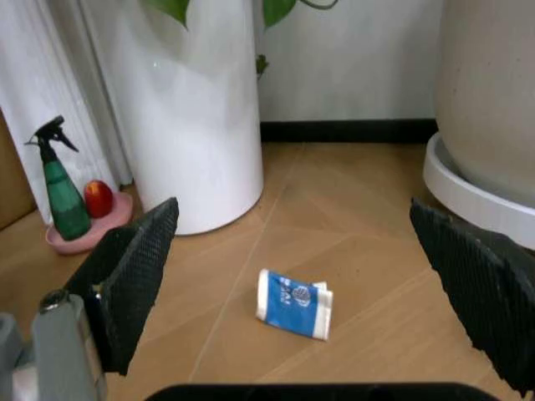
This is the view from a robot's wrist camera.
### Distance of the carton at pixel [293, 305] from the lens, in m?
0.417 m

